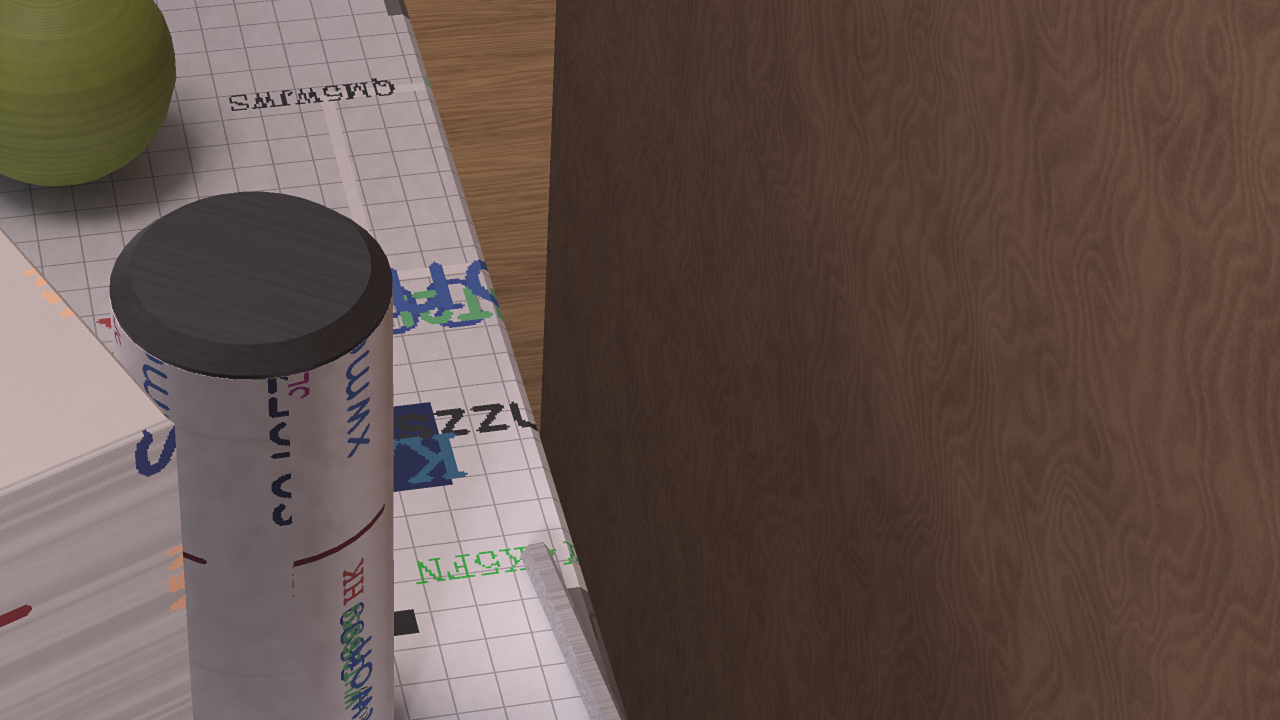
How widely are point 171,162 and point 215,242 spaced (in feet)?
0.786

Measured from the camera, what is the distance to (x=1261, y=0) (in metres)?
0.706

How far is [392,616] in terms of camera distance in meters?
0.670

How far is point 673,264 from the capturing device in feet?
4.287

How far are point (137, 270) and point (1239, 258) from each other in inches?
10.28

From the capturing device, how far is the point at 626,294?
1404mm

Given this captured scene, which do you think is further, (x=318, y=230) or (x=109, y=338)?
(x=109, y=338)

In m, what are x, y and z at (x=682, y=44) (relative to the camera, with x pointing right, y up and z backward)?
(0.016, 0.120, -1.246)

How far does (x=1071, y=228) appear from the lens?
33.14 inches

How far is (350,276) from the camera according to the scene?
24.04 inches

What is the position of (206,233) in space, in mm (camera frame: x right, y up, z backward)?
(-82, 24, -618)

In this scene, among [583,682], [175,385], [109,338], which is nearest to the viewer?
[175,385]

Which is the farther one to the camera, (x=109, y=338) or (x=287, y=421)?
(x=109, y=338)

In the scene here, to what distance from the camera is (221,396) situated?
1.962 ft

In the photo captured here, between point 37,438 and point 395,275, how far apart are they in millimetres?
353

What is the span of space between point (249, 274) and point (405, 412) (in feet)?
0.576

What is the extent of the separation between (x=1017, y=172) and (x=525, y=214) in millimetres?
992

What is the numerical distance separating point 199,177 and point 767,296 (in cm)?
35.5

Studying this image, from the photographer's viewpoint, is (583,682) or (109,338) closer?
(583,682)

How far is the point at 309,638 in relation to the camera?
25.33 inches

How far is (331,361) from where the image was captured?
23.61 inches

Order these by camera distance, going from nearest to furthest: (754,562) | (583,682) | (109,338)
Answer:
1. (583,682)
2. (109,338)
3. (754,562)

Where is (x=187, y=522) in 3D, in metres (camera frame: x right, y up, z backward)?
(-0.086, -0.031, -0.622)
